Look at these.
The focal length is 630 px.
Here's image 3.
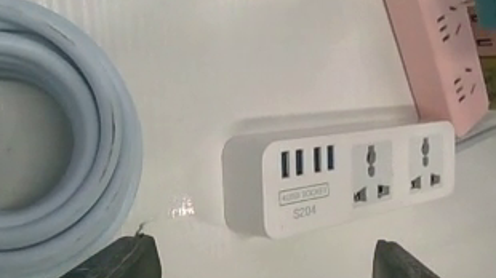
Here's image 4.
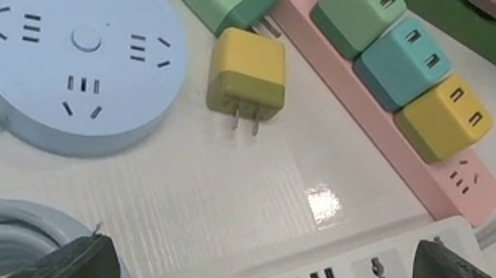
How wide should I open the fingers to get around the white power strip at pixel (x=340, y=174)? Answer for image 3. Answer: Edge to edge, the white power strip at pixel (x=340, y=174) spans 4.6 centimeters.
